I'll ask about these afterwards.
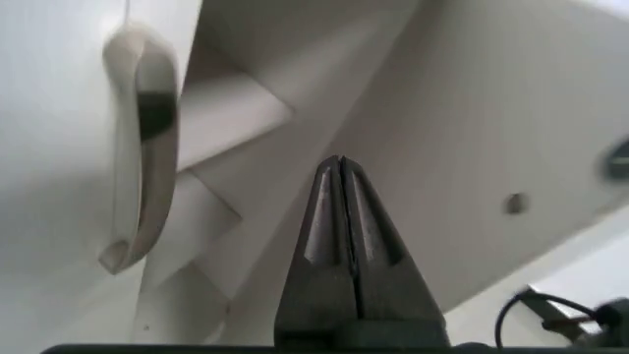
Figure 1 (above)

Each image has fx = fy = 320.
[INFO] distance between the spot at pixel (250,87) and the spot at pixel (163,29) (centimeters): 27.5
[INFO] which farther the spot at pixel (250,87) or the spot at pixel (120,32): spot at pixel (250,87)
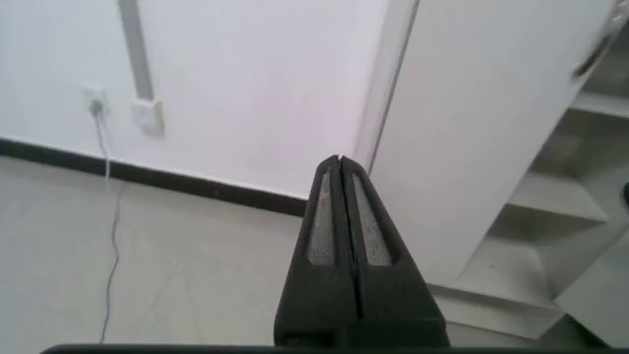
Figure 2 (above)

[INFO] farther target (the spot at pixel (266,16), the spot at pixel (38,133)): spot at pixel (38,133)
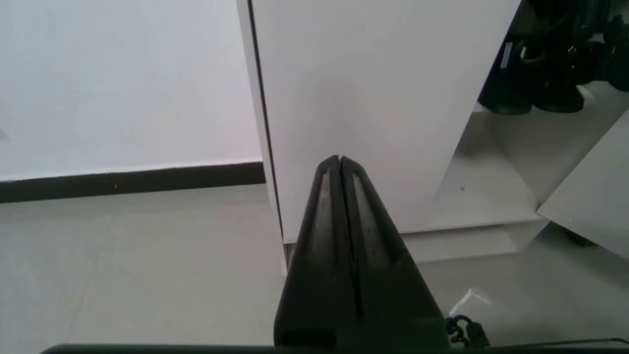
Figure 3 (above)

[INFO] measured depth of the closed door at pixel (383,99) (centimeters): 38.2
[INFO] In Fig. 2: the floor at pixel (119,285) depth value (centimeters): 82.4
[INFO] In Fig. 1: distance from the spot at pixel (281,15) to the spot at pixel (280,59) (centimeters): 5.2
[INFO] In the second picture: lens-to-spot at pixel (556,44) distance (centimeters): 44.1
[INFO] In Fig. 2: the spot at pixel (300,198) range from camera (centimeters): 101.2
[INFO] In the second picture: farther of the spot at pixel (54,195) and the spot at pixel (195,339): spot at pixel (54,195)
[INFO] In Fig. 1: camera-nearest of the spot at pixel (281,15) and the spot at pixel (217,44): spot at pixel (281,15)
